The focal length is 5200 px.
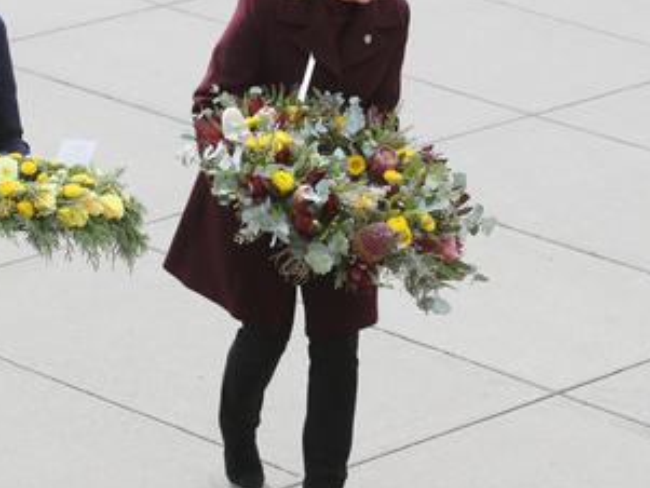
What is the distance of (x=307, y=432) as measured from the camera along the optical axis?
14428 millimetres

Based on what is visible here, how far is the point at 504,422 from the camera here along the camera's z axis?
54.1 feet

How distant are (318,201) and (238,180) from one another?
31 cm

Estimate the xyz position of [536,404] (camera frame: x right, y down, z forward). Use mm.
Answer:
(682, 519, 16742)

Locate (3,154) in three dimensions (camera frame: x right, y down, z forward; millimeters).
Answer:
(-807, -225, 13041)

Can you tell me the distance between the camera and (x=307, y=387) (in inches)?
605

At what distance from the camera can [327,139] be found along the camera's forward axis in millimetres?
13518

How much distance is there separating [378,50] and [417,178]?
796 mm

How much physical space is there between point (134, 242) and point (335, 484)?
5.62 feet

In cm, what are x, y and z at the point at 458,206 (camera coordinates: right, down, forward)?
(35, -10, 1362)

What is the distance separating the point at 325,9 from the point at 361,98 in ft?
1.14

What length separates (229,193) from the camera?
43.3ft

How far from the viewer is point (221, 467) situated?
15641 mm

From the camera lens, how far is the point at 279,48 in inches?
554

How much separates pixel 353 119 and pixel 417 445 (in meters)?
2.73

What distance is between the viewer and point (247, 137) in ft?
43.7

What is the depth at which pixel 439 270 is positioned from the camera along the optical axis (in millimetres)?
13357
